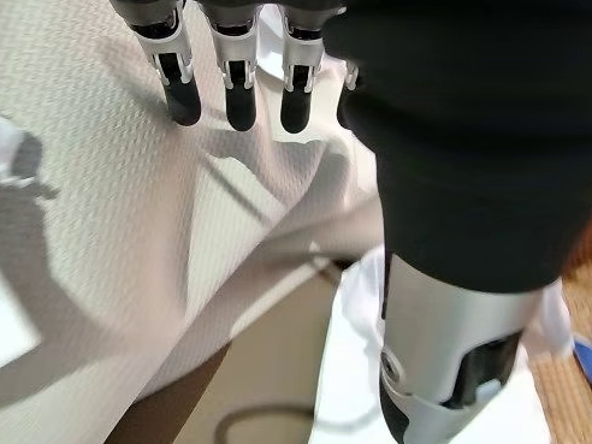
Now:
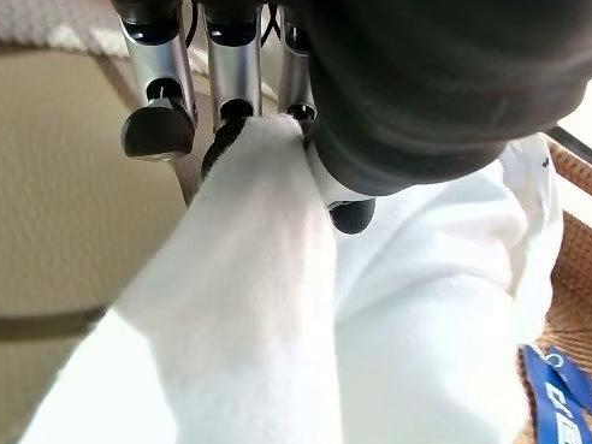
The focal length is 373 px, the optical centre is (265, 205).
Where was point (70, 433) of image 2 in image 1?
out of view
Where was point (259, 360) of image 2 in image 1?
out of view
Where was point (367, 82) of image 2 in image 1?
on the gripper
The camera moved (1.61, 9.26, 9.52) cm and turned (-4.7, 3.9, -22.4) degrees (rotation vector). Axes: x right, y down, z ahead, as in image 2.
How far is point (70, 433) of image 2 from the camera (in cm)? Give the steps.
Same point in image 1: out of view, so can't triangulate
Depth by eye ≈ 8.0 cm
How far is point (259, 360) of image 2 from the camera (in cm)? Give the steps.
Same point in image 1: out of view, so can't triangulate
Depth by eye ≈ 7.7 cm
